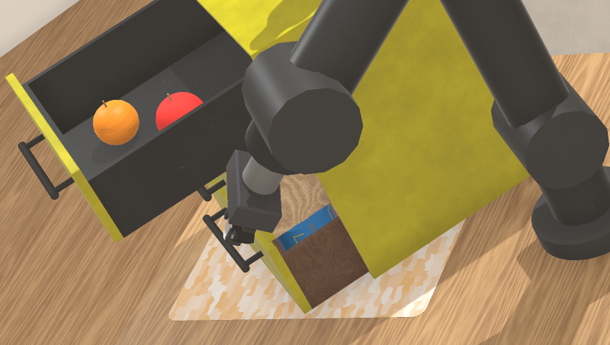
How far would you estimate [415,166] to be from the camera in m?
2.598

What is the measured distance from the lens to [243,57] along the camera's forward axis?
2.682 meters

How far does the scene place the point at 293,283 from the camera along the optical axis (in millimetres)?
2614

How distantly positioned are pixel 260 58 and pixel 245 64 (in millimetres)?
400

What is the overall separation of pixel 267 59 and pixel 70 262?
2.422 m

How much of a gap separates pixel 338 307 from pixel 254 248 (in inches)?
7.14

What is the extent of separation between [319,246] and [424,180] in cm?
16.0

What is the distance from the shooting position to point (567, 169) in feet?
7.972

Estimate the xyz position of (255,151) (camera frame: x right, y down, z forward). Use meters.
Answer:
(-0.055, -0.024, 2.271)

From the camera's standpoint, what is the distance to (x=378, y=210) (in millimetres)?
2605

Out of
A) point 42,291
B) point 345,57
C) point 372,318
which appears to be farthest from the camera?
point 42,291

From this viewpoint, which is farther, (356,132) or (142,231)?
(142,231)

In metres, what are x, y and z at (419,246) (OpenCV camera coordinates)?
(0.150, 0.097, 2.656)

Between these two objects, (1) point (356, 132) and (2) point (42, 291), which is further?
(2) point (42, 291)

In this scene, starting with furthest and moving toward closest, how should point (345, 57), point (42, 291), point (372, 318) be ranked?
1. point (42, 291)
2. point (372, 318)
3. point (345, 57)

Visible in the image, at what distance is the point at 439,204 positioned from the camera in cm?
263.9

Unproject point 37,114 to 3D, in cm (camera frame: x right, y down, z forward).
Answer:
(-33.8, -7.3, 255.8)

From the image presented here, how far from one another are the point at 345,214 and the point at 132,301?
1.872m

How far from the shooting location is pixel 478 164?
2636 millimetres

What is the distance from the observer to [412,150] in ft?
8.482

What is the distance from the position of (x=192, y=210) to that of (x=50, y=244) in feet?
1.220

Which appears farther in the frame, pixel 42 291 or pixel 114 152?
pixel 42 291

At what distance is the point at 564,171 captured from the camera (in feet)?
7.973
